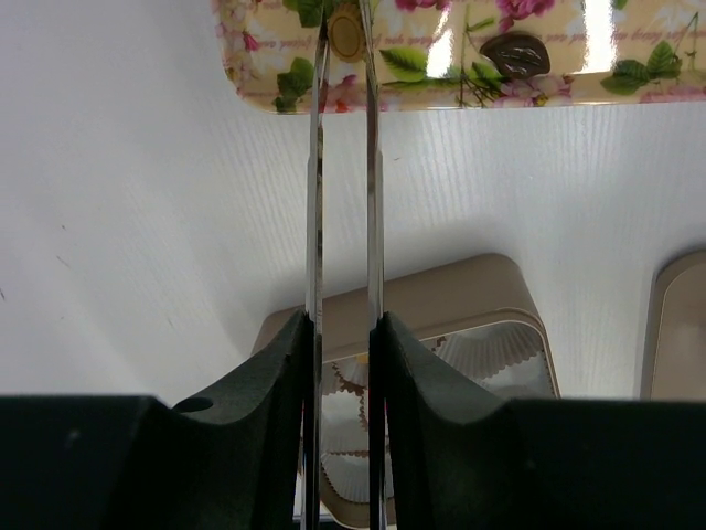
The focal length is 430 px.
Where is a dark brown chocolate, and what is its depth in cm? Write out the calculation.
Location: (519, 54)
Edges: (493, 62), (545, 47)
Span in the image = sqrt((545 - 493)**2 + (62 - 47)**2) = 54 px
True span ~ 2.3 cm
Distance from the camera = focal length * true span / span in the image = 430 * 2.3 / 54 = 18.3 cm
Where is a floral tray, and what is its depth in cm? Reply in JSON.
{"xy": [616, 50], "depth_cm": 19.6}
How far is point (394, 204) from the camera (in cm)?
25.1
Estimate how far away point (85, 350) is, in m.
0.342
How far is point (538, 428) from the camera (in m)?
0.033
